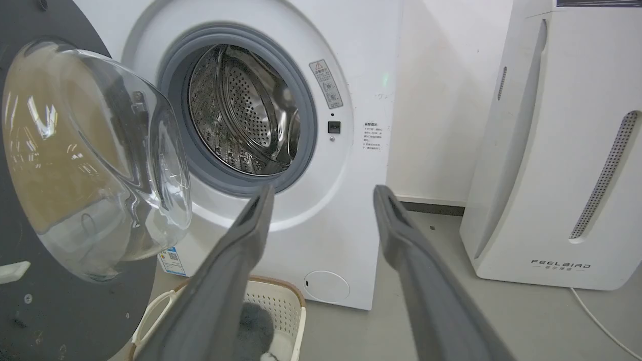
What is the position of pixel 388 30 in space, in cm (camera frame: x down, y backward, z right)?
(-21.2, -34.9, 9.5)

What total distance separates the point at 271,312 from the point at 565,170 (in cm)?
71.3

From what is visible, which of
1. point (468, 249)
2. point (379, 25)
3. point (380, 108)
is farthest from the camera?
point (468, 249)

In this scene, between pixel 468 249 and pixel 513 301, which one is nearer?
pixel 513 301

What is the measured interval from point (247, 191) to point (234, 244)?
0.489m

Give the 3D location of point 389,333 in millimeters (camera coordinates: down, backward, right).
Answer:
(366, -597, 163)

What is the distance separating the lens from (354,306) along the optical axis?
62.5 centimetres

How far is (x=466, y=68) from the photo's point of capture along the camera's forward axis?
78.1 cm

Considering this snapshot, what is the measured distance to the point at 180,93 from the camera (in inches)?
20.62

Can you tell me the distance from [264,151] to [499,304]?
0.850 metres

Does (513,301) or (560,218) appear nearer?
(560,218)

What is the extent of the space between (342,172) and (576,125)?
475 millimetres

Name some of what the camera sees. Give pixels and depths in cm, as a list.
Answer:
- FEELBIRD appliance [554, 150]: 50.5 cm

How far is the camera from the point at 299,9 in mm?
363

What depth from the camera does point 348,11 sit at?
0.350 m

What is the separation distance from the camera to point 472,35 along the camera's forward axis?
74.4cm

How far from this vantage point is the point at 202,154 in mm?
590

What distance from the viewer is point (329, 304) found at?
2.201ft
